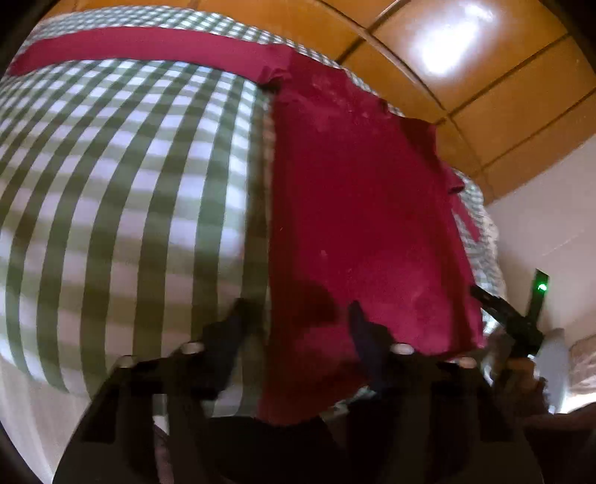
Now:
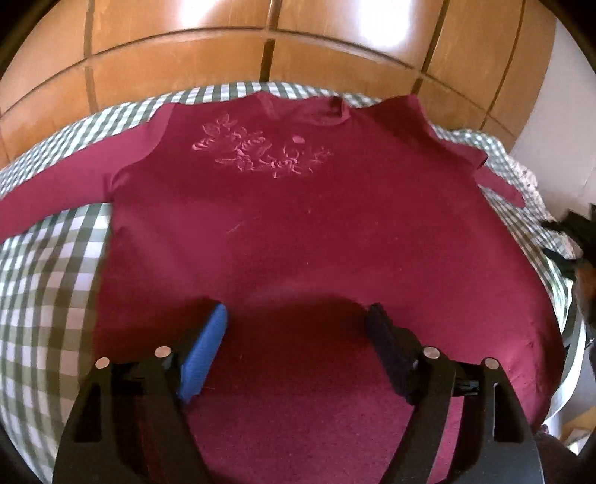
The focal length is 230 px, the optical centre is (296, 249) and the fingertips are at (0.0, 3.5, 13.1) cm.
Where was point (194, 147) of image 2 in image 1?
[313, 85]
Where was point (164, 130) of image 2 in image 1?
[286, 61]
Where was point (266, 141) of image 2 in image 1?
[349, 107]
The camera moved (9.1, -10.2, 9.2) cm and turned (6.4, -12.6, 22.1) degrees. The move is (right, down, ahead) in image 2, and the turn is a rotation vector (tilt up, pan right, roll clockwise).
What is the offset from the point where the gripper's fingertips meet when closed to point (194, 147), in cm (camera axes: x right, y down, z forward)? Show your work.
Match in image 1: (313, 85)
Lens distortion: noticeable, but triangulation still works here
With the camera's turn undone = (313, 85) rotated by (-6.4, 12.6, -22.1) degrees = (305, 115)
Shift in x = 305 − 194 = 111 px
Pixels from centre = 305 − 296 = 9 px
Depth = (focal length × move right − pixels from centre × move ahead) / shift = (230 × 9.1 − 9 × 9.2) / 111 = (2093 − 82.8) / 111 = 2010.2 / 111 = 18.1 cm
Right of the camera ≈ -9.4 cm
Down from the camera ≈ -9.4 cm
From the fingertips = (right, down, depth) − fingertips = (-9.4, -9.4, 18.1) − (0.0, 3.5, 13.1) = (-9.4, -12.9, 5.0) cm
Between the fingers? no
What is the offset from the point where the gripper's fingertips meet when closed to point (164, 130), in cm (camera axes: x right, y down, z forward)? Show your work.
Match in image 1: (286, 61)
Lens distortion: noticeable, but triangulation still works here
With the camera's turn undone = (286, 61) rotated by (-6.4, 12.6, -22.1) degrees = (275, 109)
Shift in x = 275 − 164 = 111 px
Pixels from centre = 275 − 296 = -21 px
Depth = (focal length × move right − pixels from centre × move ahead) / shift = (230 × 9.1 − (-21) × 9.2) / 111 = (2093 − (-193.2)) / 111 = 2286.2 / 111 = 20.6 cm
Right of the camera ≈ -15.1 cm
Down from the camera ≈ -13.7 cm
From the fingertips = (right, down, depth) − fingertips = (-15.1, -13.7, 20.6) − (0.0, 3.5, 13.1) = (-15.1, -17.2, 7.5) cm
Between the fingers? no
